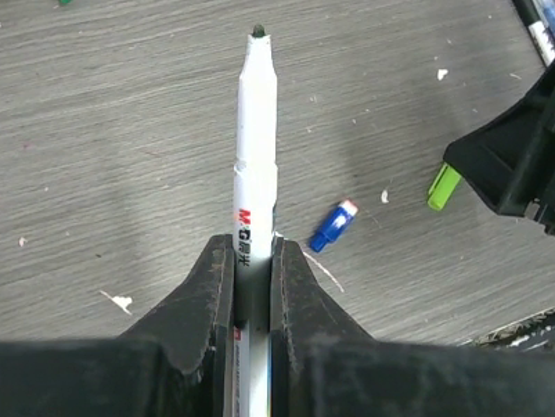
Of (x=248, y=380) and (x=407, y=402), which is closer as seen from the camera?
(x=407, y=402)

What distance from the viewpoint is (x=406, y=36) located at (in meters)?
0.401

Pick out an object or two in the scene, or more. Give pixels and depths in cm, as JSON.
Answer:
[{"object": "blue cap", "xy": [331, 226], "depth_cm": 35.7}]

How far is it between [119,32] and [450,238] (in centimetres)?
26.9

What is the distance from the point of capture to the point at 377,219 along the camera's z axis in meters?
0.380

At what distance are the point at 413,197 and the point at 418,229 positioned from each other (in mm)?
23

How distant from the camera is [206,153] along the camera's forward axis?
13.86 inches

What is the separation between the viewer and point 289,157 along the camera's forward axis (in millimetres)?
367

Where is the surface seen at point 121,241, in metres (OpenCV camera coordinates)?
(-0.097, 0.020, 0.332)

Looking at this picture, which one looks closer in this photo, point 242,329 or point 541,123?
point 242,329

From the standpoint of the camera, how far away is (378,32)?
1.296ft

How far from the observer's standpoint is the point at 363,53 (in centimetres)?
39.0

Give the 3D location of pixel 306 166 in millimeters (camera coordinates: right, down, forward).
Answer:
(20, -28, 370)

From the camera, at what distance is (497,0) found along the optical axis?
0.427 meters

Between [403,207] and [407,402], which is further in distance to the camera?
[403,207]

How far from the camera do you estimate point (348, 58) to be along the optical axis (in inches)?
15.20

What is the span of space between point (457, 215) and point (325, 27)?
6.52 inches

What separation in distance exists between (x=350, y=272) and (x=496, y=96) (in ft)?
0.592
